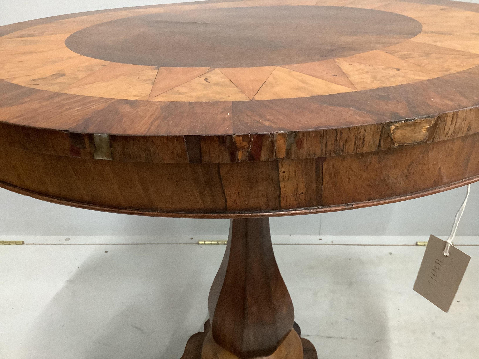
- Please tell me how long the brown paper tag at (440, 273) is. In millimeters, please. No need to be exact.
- 89mm
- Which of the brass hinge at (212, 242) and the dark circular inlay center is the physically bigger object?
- the dark circular inlay center
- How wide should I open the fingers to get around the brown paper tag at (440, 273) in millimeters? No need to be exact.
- 60mm
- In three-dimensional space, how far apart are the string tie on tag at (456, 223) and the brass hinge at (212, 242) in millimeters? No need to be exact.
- 696mm
